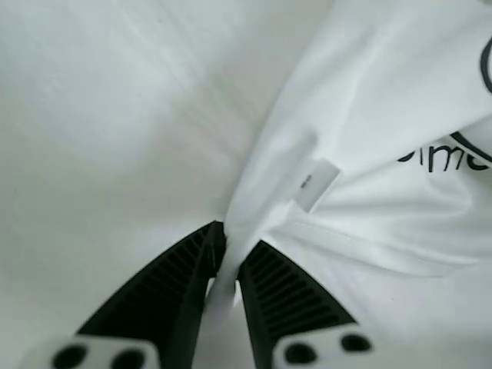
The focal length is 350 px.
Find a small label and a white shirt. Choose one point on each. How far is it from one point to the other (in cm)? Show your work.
Small label: at (317, 184), depth ≈ 15.3 cm
White shirt: at (383, 91), depth ≈ 15.3 cm
Gap across the image ≈ 5.0 cm
Depth gap = 15.3 - 15.3 = 0.0 cm
Total distance = sqrt(gap across the image^2 + depth gap^2) = sqrt(5.0^2 + 0.0^2) = 5.0 cm
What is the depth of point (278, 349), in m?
0.07
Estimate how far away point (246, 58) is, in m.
0.15
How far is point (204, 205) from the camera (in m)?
0.18
